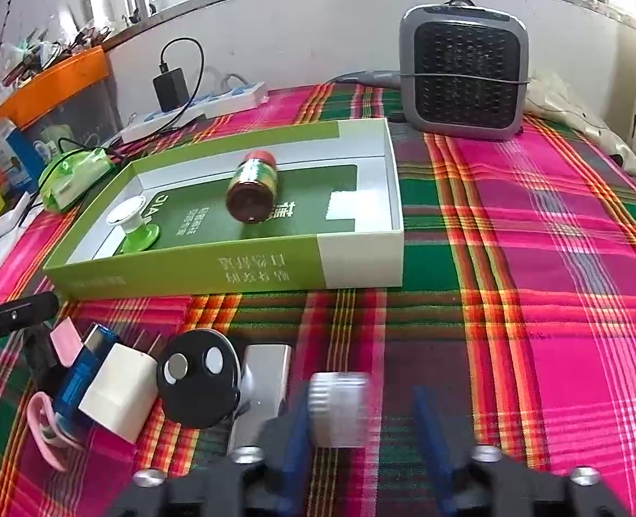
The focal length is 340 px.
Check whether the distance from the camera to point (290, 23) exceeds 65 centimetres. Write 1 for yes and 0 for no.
0
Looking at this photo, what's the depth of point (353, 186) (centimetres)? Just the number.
23.7
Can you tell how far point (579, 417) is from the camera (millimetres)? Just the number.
94
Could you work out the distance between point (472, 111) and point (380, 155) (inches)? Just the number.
3.9
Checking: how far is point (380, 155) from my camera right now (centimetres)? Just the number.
26.4
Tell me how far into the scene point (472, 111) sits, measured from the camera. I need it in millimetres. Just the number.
262
